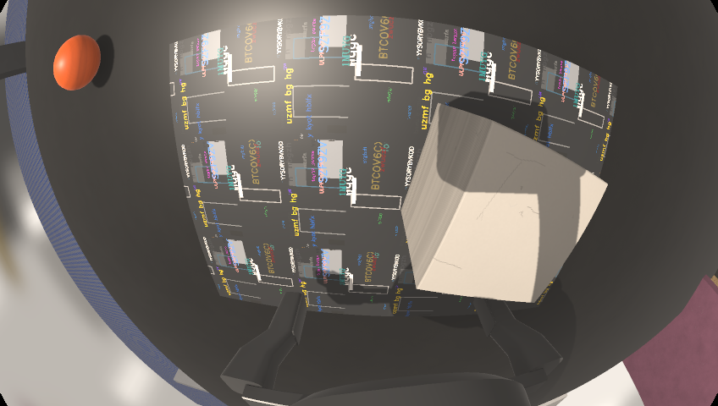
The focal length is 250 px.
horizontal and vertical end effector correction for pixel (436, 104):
right by 1 in, up by 3 in
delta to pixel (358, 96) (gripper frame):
left by 1 in, up by 3 in, forward by 1 in
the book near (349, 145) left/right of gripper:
left
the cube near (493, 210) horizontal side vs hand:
right
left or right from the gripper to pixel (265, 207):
left
